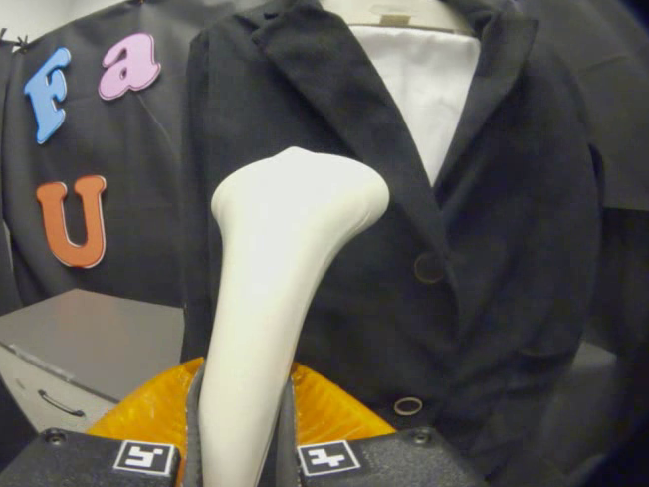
The camera is separated from the dark jacket at x=496, y=197 by 21.0 centimeters.
The camera is separated from the grey cabinet at x=88, y=352 by 35.6 centimeters.
The camera is separated from the point at x=34, y=397 by 32.5 centimeters.
